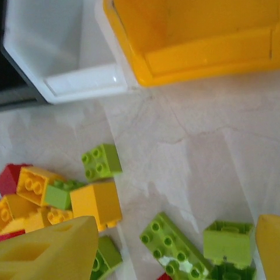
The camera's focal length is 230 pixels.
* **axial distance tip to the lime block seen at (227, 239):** 40 mm
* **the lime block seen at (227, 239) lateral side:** Right
